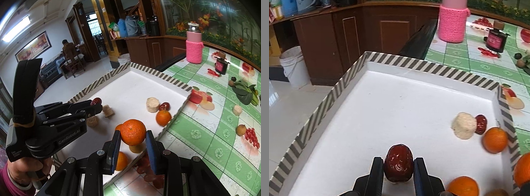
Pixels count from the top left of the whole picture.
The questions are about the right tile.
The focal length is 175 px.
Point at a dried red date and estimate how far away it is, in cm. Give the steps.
Location: (398, 162)
Endpoints: (398, 144), (398, 182)
Apparent span = 182 - 144 = 38 px
Actual span ≈ 2.7 cm
Depth = focal length × actual span / apparent span = 175 × 2.7 / 38 = 12.4 cm
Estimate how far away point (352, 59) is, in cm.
142.0
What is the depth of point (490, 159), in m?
0.19
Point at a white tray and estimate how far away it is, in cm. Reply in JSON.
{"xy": [399, 61], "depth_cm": 26.1}
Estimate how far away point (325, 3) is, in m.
1.11
